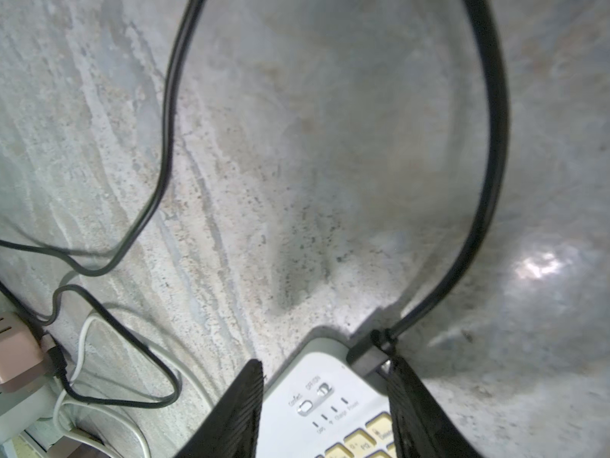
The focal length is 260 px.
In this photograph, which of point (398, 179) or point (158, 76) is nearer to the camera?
point (398, 179)

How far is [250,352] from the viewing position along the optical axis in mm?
128

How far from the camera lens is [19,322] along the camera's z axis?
0.218m

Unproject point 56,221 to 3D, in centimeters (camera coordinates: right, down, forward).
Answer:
(-14.2, -0.4, 15.6)

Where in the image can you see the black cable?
[491, 158]

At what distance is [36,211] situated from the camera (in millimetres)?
161

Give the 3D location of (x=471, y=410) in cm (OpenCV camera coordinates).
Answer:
(6.0, 6.1, 8.9)

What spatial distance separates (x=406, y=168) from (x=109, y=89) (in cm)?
11.7

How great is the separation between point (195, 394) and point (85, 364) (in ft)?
0.388

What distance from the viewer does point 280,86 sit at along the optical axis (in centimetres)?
7.9

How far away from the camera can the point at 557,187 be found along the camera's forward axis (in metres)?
0.060

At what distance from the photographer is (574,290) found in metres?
0.065

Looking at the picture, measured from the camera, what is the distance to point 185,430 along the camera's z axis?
18.5 centimetres

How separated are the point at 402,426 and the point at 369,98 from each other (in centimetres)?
9.0

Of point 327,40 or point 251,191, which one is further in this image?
point 251,191

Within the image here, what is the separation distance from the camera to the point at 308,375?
0.351ft

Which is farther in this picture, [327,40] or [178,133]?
[178,133]

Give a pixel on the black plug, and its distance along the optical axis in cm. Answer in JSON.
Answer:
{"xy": [365, 356], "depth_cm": 9.1}

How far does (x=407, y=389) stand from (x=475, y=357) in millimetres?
28
